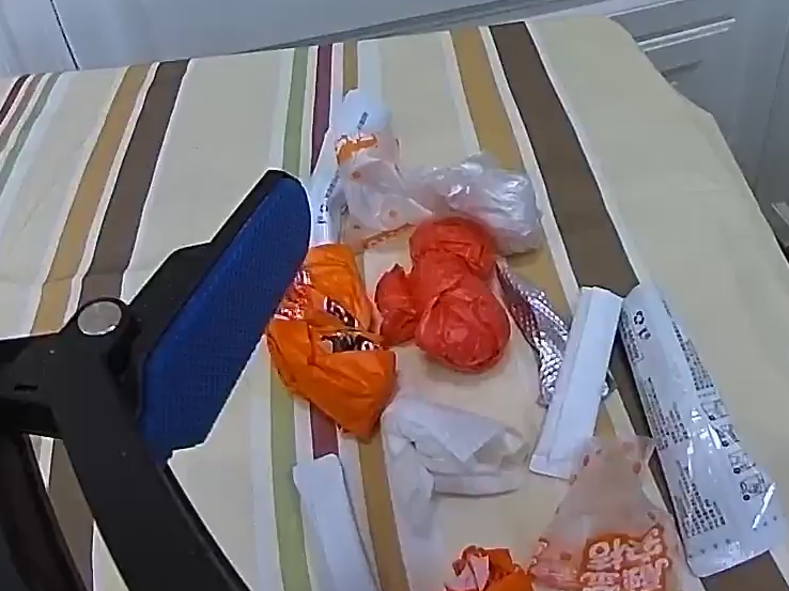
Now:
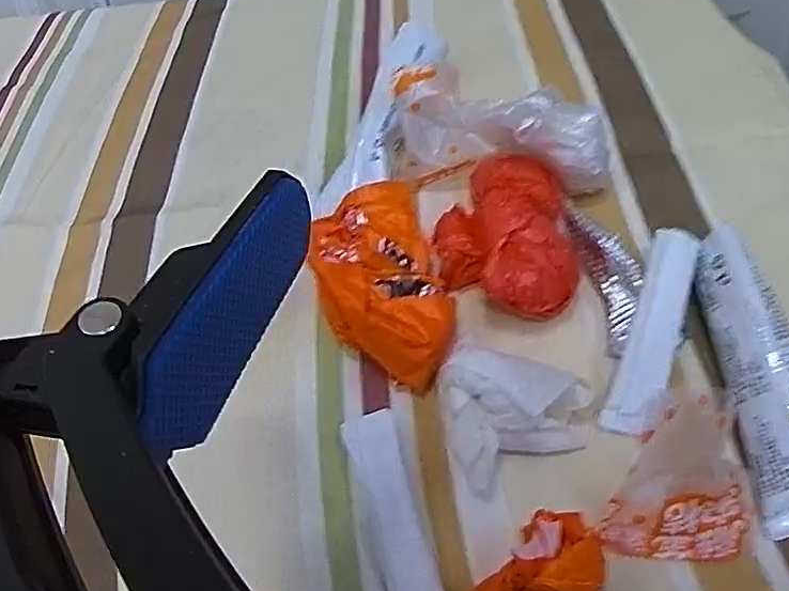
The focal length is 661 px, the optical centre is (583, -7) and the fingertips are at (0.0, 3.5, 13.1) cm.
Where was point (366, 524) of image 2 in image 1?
[317, 559]
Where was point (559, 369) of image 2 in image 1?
[490, 418]
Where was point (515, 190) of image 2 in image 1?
[447, 252]
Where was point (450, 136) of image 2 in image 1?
[390, 200]
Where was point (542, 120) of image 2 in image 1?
[471, 186]
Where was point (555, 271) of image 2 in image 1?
[484, 328]
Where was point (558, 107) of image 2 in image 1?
[490, 173]
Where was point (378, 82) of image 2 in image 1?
[325, 148]
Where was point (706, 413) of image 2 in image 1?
[630, 458]
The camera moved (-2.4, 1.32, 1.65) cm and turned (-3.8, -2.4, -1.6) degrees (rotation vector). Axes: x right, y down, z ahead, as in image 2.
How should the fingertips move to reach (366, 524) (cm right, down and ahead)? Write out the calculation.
Match in image 1: (317, 559)
Lens distortion: too large to triangulate
Depth ~ 17.5 cm
Right of the camera ~ -8.0 cm
Down from the camera ~ 19.6 cm
From the fingertips = (right, down, depth) - fingertips = (-8.0, 19.6, 17.5) - (0.0, 3.5, 13.1) = (-8.0, 16.1, 4.4) cm
Between the fingers? no
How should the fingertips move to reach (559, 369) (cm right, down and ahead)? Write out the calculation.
Match in image 1: (490, 418)
Lens distortion: too large to triangulate
Depth ~ 21.7 cm
Right of the camera ~ -0.9 cm
Down from the camera ~ 14.0 cm
From the fingertips = (right, down, depth) - fingertips = (-0.9, 14.0, 21.7) - (0.0, 3.5, 13.1) = (-0.9, 10.5, 8.6) cm
Between the fingers? no
